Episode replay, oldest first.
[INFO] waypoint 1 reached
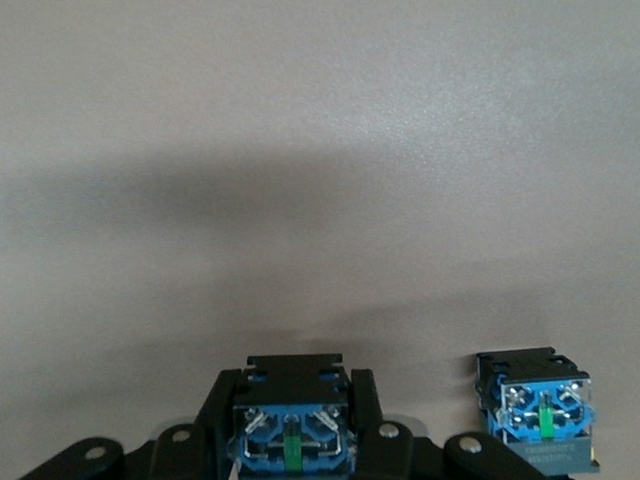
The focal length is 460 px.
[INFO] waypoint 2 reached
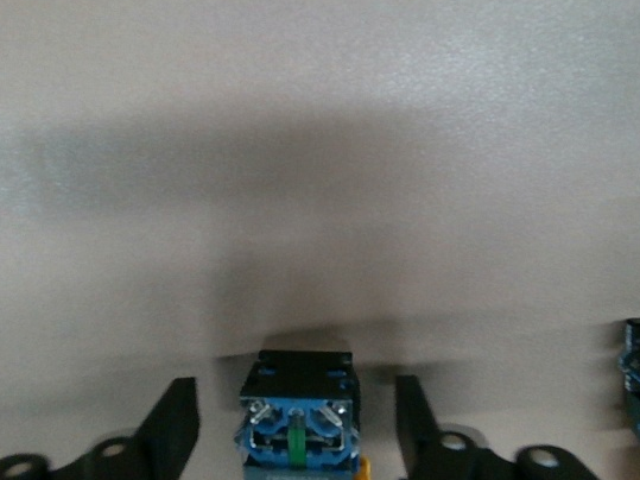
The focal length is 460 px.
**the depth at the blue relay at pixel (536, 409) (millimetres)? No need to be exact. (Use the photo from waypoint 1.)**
167 mm

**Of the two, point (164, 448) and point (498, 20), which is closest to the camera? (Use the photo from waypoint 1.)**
Point (164, 448)

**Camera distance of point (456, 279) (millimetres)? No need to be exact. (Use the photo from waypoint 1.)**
186 mm

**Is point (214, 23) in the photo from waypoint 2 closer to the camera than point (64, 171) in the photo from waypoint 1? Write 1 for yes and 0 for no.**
1

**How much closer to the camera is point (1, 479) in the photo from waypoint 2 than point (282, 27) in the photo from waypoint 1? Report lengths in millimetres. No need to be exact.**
69 mm

